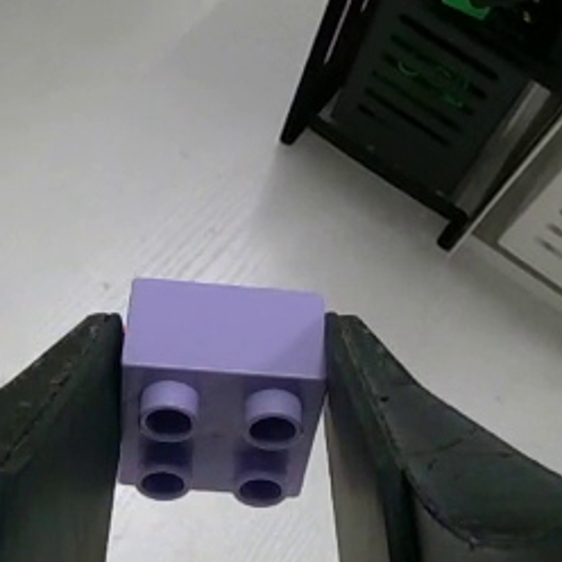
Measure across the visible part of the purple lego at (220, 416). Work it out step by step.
Actual size ≈ 3.4 cm
Endpoints: (215, 490), (229, 286)
Apparent size = √((229 − 215)² + (490 − 286)²) = 204 px
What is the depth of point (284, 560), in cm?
37.6
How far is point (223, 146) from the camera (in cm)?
47.4
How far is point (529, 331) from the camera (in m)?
0.454
